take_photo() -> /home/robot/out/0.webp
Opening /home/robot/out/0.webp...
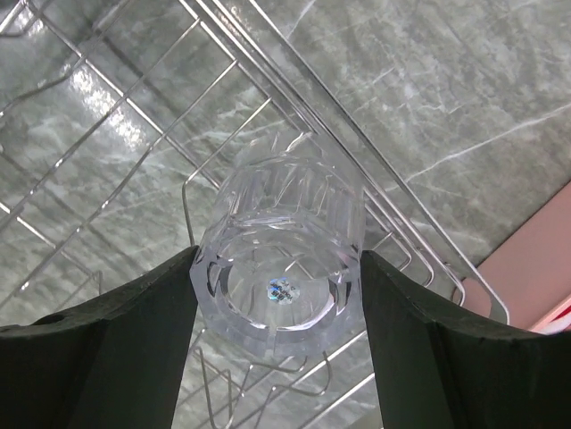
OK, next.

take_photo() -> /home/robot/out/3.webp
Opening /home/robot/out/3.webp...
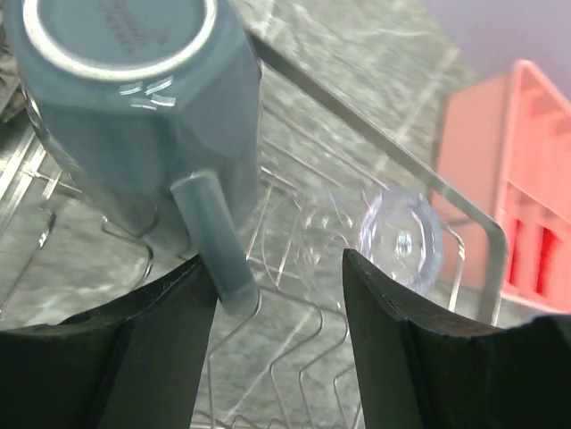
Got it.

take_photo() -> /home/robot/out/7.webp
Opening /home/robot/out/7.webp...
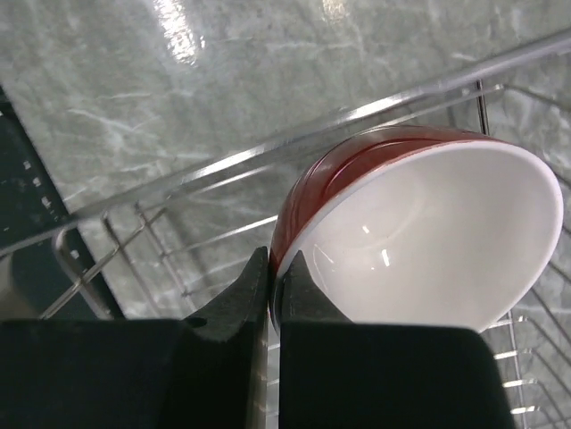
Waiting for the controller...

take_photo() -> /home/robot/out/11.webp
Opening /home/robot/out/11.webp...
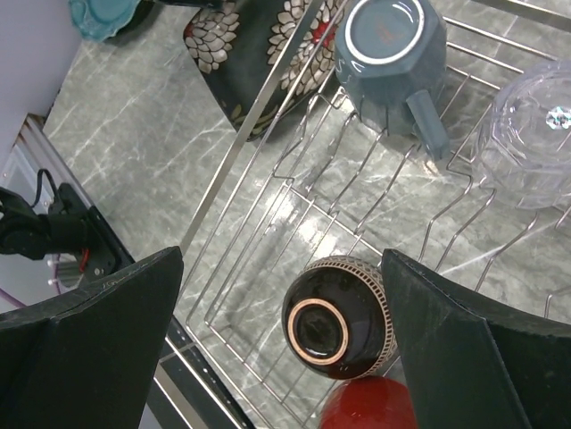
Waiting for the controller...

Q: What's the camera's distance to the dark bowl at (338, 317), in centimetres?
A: ~27.5 cm
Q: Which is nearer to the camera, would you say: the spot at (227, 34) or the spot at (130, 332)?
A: the spot at (130, 332)
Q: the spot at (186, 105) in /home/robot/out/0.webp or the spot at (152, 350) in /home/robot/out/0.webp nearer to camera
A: the spot at (152, 350) in /home/robot/out/0.webp
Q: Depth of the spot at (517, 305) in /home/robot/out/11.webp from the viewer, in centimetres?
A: ~29.5 cm
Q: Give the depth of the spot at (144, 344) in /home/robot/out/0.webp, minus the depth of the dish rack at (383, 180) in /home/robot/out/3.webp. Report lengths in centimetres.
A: -26.3 cm
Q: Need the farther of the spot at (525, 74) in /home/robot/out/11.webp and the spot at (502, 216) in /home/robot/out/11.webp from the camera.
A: the spot at (502, 216) in /home/robot/out/11.webp
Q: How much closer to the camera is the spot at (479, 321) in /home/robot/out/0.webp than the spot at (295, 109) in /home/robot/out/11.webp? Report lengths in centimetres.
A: 32.9 cm
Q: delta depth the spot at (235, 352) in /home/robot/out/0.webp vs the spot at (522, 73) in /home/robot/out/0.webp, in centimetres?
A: ~6.1 cm
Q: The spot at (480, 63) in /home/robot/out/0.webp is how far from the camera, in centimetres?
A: ~23.6 cm
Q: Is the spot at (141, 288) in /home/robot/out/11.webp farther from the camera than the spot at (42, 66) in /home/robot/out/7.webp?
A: no
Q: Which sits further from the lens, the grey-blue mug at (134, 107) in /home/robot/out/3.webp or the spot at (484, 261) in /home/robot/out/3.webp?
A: the spot at (484, 261) in /home/robot/out/3.webp
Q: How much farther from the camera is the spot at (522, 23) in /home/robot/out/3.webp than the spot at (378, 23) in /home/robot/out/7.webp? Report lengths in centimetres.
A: 18.6 cm
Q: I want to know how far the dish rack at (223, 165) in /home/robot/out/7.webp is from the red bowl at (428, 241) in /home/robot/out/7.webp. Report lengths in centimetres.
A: ~12.5 cm
